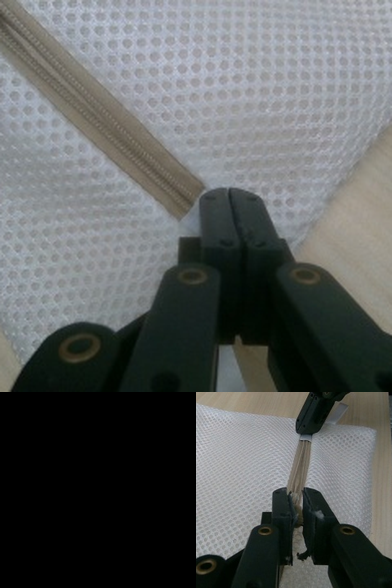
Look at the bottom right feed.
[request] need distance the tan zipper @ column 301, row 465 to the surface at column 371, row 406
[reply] 13.7 cm
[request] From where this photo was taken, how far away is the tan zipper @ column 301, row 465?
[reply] 17.4 cm
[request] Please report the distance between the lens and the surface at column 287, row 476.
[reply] 16.8 cm
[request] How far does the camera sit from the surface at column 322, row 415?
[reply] 17.2 cm
